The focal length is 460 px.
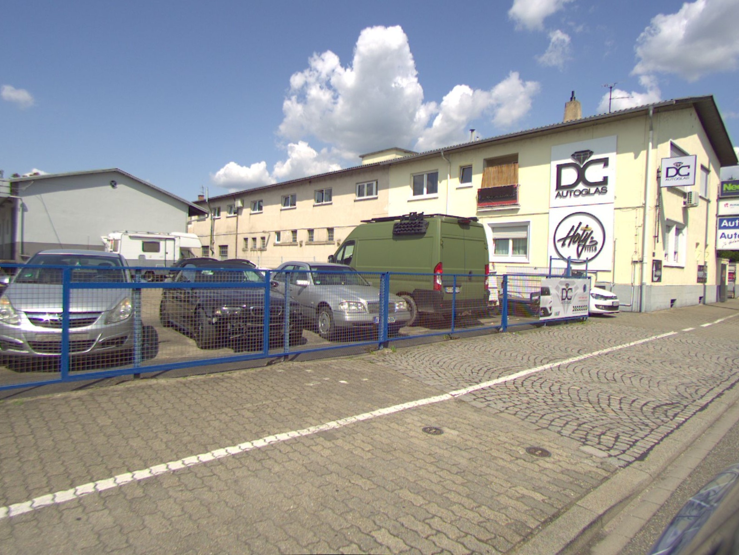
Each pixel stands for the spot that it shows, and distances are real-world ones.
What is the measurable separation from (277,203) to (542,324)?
26817mm

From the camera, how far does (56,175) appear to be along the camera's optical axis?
1083 inches

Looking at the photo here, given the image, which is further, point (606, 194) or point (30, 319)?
point (606, 194)

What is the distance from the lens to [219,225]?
42002mm

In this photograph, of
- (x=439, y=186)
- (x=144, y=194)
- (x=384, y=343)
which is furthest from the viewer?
(x=144, y=194)

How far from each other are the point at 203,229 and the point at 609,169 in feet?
120

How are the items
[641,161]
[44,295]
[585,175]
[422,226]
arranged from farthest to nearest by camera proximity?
[585,175], [641,161], [422,226], [44,295]

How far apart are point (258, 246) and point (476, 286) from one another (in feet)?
93.3

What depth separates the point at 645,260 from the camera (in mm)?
17645

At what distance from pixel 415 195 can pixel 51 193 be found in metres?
22.8

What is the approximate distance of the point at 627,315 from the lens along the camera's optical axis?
631 inches

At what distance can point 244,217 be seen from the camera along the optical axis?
38810 millimetres

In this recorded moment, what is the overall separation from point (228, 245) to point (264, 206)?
666 cm

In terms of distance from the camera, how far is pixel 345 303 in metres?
8.39

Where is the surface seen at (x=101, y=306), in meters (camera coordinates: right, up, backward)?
(-3.32, -0.35, -5.46)

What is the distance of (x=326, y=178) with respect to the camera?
30861mm

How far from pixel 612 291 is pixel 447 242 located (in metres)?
8.14

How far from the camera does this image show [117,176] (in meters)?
30.4

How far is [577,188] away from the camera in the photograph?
761 inches

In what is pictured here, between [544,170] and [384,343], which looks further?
[544,170]

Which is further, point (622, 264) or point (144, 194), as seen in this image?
point (144, 194)

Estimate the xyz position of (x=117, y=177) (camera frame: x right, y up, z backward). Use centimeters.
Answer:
(-1741, 660, -3037)

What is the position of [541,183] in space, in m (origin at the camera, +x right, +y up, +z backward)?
(7.39, 3.90, -20.40)
